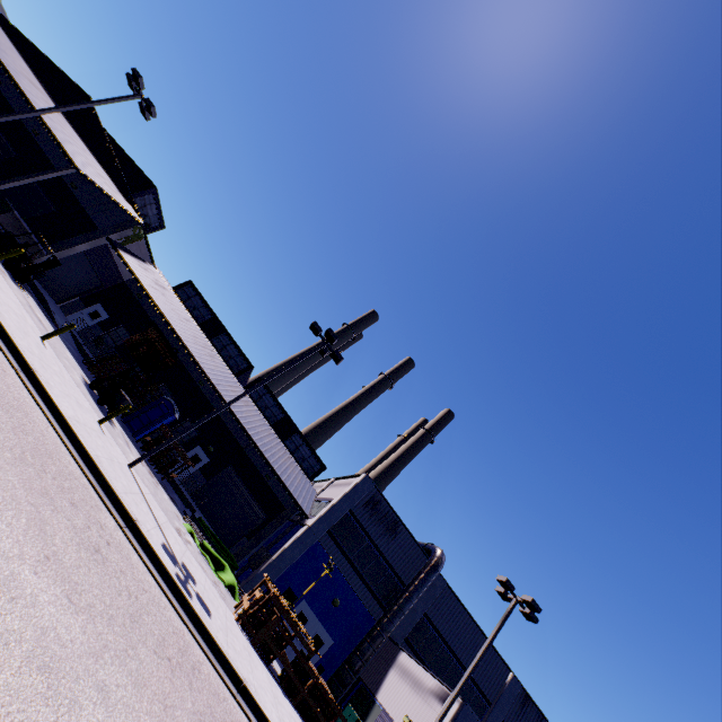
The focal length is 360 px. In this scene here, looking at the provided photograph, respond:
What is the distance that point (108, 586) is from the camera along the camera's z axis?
6438mm

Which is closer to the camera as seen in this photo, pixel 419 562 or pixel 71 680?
pixel 71 680

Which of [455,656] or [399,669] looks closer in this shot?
[399,669]

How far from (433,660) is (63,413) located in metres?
25.0

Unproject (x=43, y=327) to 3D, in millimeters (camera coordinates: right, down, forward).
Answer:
(-15436, -1618, 17547)

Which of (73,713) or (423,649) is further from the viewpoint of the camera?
(423,649)

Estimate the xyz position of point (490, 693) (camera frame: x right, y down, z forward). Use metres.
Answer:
(8.23, 21.17, 23.00)

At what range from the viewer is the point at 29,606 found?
166 inches

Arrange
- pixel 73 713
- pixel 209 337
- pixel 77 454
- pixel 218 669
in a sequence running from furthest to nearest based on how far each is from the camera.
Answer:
pixel 209 337, pixel 77 454, pixel 218 669, pixel 73 713

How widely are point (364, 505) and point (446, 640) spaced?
32.0 feet

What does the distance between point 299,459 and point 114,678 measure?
97.1 ft

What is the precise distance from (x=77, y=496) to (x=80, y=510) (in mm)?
469

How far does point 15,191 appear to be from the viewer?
80.7 feet

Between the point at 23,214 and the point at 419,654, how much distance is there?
126 feet

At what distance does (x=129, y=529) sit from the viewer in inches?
372

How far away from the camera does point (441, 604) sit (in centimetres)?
2378

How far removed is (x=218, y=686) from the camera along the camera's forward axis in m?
8.30

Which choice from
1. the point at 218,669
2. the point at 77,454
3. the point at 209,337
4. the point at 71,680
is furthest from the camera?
the point at 209,337

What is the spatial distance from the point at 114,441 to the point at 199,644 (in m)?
8.88

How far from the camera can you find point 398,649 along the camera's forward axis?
20469 millimetres

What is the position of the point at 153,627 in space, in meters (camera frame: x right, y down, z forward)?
(-4.06, 5.23, 7.08)

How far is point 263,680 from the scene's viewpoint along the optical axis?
11.4 meters

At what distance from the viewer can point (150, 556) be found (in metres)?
9.41
